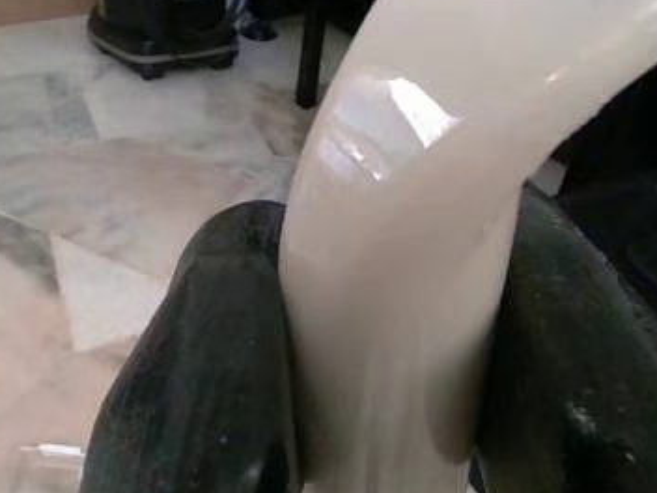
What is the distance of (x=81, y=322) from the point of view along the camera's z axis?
1032mm

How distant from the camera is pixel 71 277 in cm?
109.6

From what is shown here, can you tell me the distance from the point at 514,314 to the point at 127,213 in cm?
120.8

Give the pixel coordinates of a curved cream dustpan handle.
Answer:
[413, 189]

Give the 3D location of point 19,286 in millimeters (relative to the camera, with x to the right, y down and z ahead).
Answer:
(-446, 57, 1065)

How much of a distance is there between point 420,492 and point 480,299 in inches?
1.11

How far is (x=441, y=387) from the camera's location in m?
0.070

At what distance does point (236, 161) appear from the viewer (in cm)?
138.4

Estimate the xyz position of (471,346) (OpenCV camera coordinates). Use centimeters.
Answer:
(1.3, 0.9, 6.8)

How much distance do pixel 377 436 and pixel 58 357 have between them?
0.982m

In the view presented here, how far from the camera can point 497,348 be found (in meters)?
0.070

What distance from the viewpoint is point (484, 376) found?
0.237ft

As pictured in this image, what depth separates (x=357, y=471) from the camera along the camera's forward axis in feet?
0.260

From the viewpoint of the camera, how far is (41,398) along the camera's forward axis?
926 mm

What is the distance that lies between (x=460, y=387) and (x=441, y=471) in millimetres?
15
